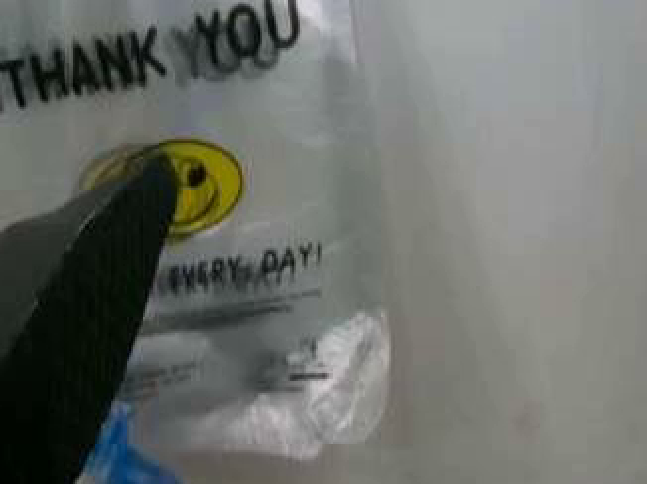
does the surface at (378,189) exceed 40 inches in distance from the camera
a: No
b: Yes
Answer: a
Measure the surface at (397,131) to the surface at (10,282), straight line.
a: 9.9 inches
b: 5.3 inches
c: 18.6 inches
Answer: c
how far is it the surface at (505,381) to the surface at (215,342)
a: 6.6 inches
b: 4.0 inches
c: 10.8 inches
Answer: c
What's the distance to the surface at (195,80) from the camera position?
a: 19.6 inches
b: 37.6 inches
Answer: a
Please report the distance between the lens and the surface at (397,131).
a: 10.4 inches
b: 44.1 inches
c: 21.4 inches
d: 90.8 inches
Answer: c
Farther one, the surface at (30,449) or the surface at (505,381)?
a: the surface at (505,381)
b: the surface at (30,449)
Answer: a
